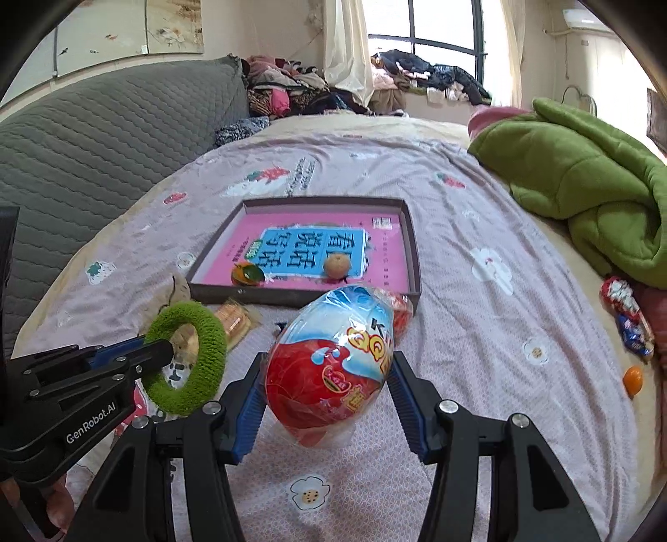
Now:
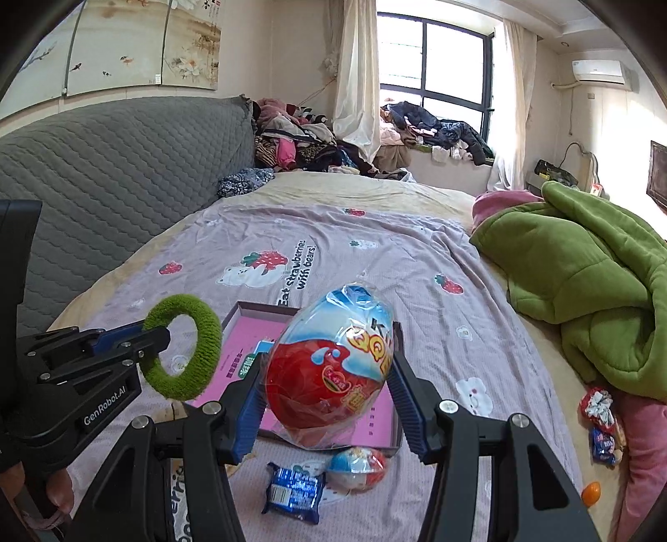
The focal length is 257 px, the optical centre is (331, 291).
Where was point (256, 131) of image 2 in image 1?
[247, 85]
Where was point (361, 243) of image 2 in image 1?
[360, 155]
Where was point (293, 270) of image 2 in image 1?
[295, 177]
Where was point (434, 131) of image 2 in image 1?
[427, 75]
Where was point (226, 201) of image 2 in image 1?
[225, 146]
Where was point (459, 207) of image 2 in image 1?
[457, 134]
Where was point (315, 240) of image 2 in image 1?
[315, 156]
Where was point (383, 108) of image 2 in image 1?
[373, 56]
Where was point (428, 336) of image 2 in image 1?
[434, 216]
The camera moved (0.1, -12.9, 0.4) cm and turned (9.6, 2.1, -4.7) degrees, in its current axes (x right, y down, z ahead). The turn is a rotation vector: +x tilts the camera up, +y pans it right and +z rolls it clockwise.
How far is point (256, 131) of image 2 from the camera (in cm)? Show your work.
Match in image 1: (247, 85)
Lens distortion: too large to triangulate
Estimated depth ≈ 152.9 cm
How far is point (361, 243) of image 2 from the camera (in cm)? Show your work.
Match in image 1: (360, 155)
Lens distortion: too large to triangulate
Estimated depth ≈ 69.4 cm
